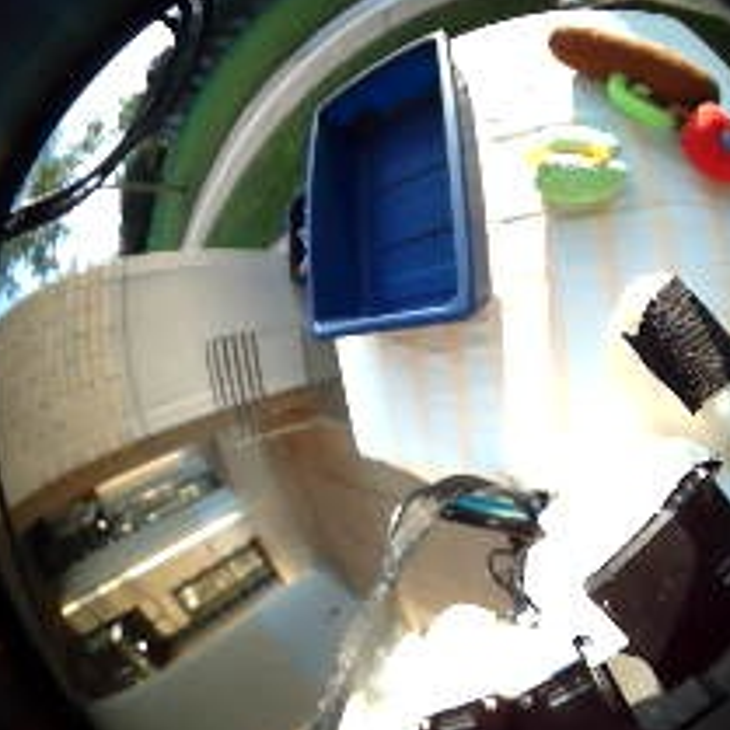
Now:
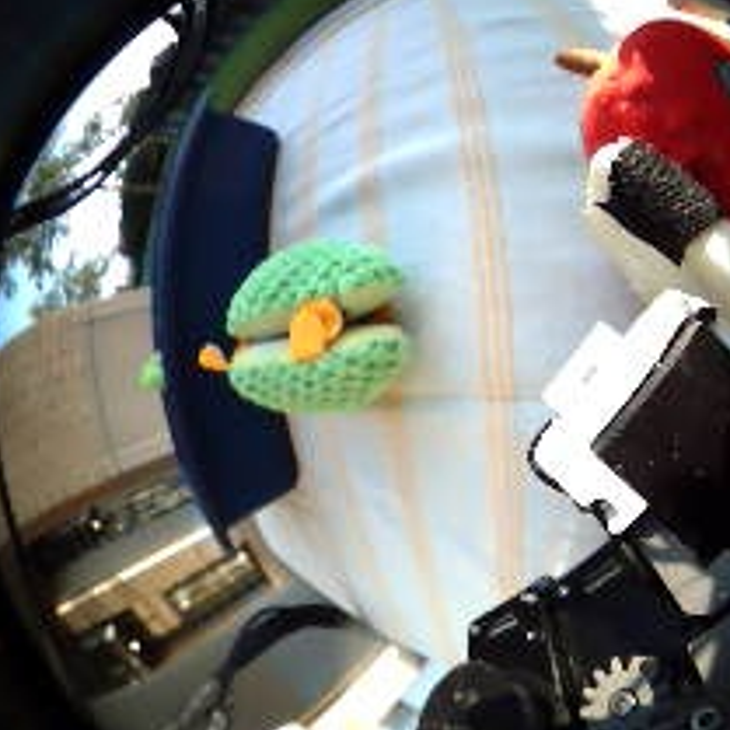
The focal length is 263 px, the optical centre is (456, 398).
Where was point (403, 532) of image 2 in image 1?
[604, 300]
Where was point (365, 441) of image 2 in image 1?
[579, 239]
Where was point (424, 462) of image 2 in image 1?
[625, 240]
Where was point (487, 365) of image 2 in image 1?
[653, 192]
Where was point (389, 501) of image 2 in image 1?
[596, 277]
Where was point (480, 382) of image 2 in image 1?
[651, 199]
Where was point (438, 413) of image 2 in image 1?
[632, 213]
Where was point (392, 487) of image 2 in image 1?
[600, 264]
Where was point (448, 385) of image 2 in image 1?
[636, 201]
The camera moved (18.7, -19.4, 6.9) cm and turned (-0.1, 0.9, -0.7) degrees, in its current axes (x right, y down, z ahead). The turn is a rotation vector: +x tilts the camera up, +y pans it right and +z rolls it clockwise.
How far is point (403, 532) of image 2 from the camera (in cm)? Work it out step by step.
Same point in image 1: (604, 300)
Lens distortion: too large to triangulate
Estimated depth: about 17.2 cm
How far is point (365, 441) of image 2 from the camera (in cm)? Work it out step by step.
Same point in image 1: (579, 239)
Lens distortion: too large to triangulate
Estimated depth: about 16.6 cm
